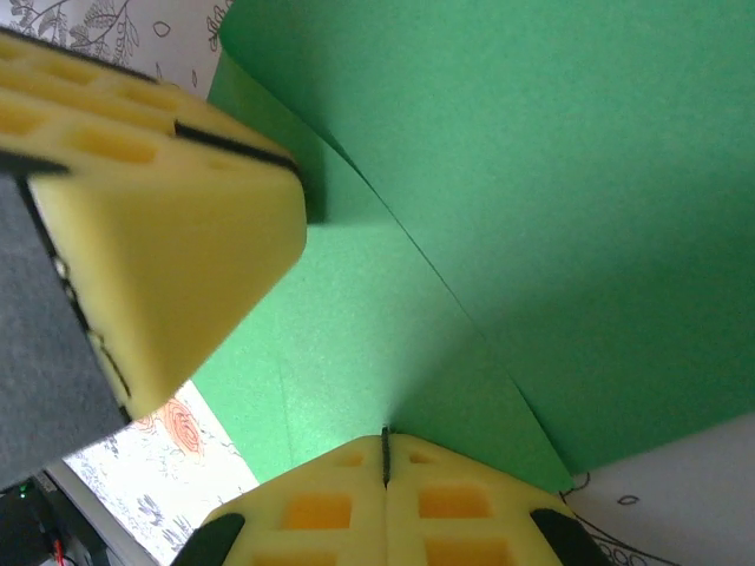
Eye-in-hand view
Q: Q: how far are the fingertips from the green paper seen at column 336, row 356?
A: 23 millimeters
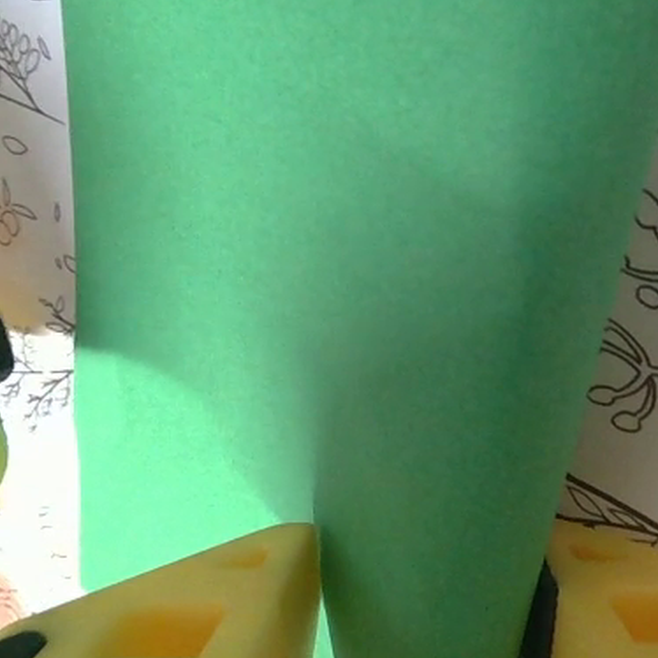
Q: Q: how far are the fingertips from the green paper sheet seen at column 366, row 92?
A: 61 millimeters
